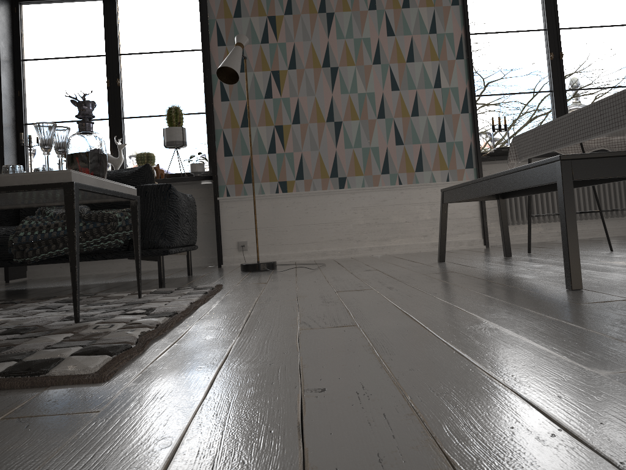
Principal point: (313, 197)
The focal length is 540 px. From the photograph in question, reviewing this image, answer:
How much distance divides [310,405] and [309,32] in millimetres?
4368

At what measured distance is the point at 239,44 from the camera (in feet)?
12.7

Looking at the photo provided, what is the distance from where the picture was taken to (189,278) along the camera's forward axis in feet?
11.5

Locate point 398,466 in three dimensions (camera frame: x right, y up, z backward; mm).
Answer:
(92, -288, -581)

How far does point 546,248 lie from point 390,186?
136cm

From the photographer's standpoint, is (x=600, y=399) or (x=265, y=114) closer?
(x=600, y=399)

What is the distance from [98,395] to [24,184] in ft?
3.38

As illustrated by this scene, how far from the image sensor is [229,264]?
15.2 feet

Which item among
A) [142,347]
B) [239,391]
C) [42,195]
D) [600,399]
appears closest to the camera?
[600,399]

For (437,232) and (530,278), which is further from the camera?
(437,232)

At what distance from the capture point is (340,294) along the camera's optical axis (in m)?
2.14

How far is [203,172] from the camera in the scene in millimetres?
4680

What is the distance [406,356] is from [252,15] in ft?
13.9

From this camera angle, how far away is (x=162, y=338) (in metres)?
1.44

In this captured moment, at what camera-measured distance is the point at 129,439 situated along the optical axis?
71 centimetres

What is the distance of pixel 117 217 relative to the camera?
293cm

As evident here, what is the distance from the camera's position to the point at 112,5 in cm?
496

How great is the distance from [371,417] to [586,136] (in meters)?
2.46

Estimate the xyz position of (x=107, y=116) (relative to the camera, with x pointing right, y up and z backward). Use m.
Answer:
(-13.53, 5.35, -35.58)

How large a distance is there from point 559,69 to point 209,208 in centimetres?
351

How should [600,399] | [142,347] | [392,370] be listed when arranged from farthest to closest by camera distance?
1. [142,347]
2. [392,370]
3. [600,399]

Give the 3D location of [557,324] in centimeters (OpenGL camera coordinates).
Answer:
(57, -29, -126)

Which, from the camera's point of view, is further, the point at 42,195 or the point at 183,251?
the point at 183,251
